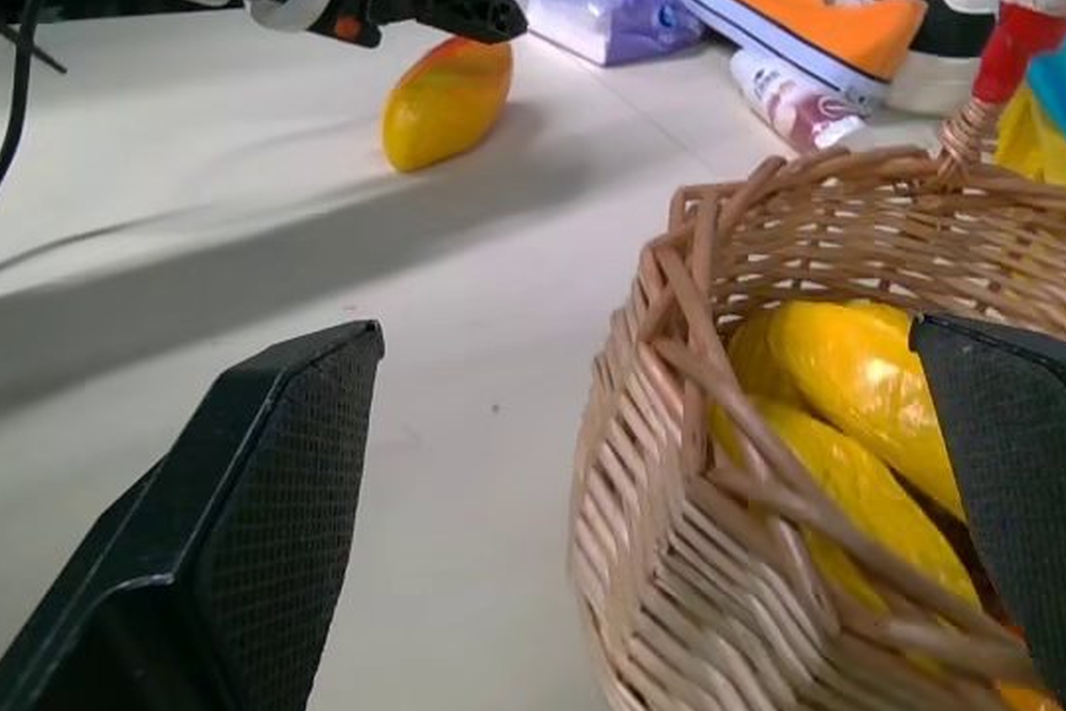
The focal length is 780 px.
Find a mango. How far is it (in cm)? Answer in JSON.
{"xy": [443, 103], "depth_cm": 42.2}
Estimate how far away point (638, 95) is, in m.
0.553
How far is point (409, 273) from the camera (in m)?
0.350
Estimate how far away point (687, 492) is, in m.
0.145
